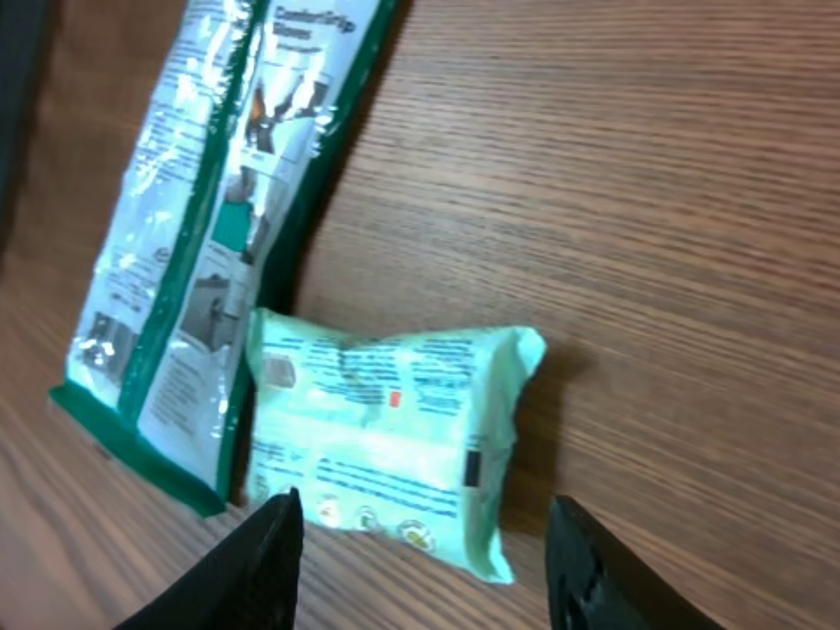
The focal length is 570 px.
In the photo, the packet at pixel x=384, y=412 is found to the left of the gripper.
The packet at pixel x=384, y=412 sits 18.1 cm from the camera.
